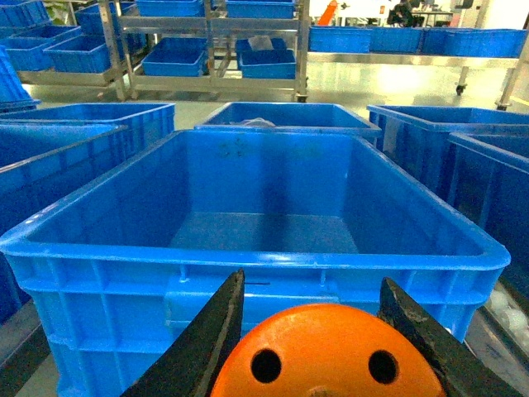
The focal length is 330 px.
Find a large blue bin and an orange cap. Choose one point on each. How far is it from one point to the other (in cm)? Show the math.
Large blue bin: at (99, 284), depth ≈ 19.9 cm
Orange cap: at (326, 356), depth ≈ 6.2 cm
Offset in the image plane ≈ 11.5 cm
Depth offset = 19.9 − 6.2 = 13.7 cm
Straight-line distance = √(offset in the image plane² + depth offset²) = √(11.5² + 13.7²) = 17.9 cm
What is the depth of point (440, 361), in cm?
6.4
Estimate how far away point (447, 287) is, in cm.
20.0
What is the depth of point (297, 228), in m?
0.586
